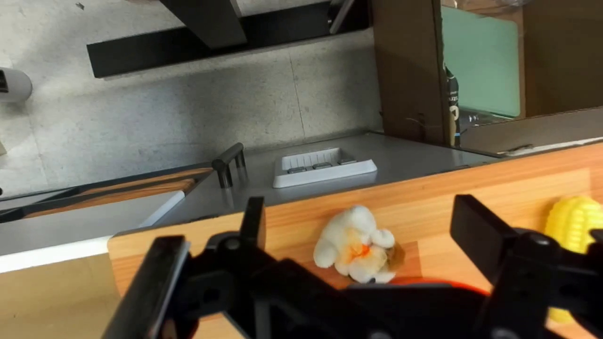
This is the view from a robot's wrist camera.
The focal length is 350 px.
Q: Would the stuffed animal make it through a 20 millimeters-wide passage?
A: nope
